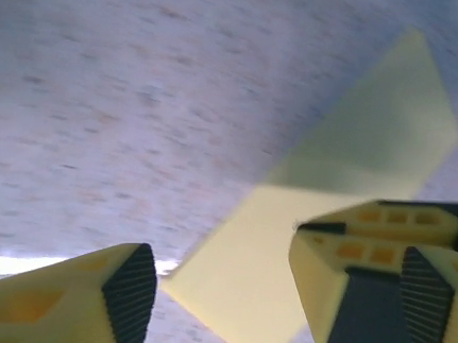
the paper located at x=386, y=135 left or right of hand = right
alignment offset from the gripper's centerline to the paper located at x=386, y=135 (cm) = right by 6.4; down by 5.0
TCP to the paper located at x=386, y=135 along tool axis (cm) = 14.6
